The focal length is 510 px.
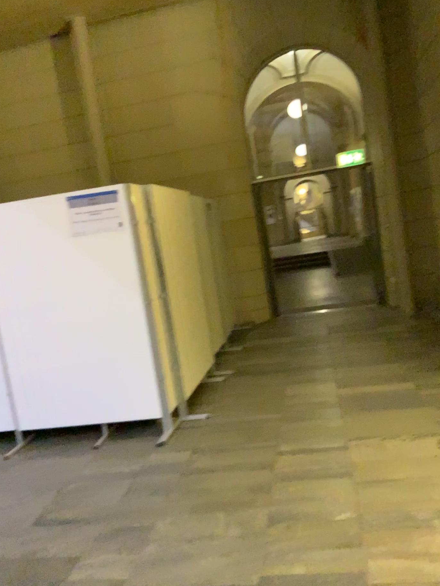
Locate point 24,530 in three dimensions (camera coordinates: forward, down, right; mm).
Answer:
(2840, 1312, -1080)

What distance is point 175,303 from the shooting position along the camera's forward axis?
435cm

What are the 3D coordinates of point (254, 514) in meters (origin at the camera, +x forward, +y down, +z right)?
(2.66, 1.14, 0.18)

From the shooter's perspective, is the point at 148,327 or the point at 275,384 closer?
the point at 148,327

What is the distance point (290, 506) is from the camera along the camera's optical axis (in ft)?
8.76

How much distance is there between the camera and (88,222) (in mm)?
3807

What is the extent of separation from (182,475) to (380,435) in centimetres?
130

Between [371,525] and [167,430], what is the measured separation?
1.84 m

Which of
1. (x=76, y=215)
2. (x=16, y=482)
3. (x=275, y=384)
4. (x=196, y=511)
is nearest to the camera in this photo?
(x=196, y=511)

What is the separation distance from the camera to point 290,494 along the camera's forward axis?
9.14 ft

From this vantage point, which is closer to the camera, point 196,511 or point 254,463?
point 196,511

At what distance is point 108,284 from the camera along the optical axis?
386 cm

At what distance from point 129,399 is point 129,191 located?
5.26 feet

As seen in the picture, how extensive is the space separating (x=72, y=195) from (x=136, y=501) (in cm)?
217

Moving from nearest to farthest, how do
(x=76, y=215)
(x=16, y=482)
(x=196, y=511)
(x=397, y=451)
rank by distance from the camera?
(x=196, y=511)
(x=397, y=451)
(x=16, y=482)
(x=76, y=215)

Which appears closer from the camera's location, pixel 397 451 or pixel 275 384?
pixel 397 451

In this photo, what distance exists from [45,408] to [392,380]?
287 centimetres

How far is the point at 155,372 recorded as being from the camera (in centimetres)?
394

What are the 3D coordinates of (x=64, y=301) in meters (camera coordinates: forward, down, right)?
(3.94, 0.06, -1.20)

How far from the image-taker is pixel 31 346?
13.3ft

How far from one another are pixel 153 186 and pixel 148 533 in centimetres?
274

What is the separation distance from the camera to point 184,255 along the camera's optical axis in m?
4.72

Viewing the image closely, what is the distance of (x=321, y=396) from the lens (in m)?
4.19
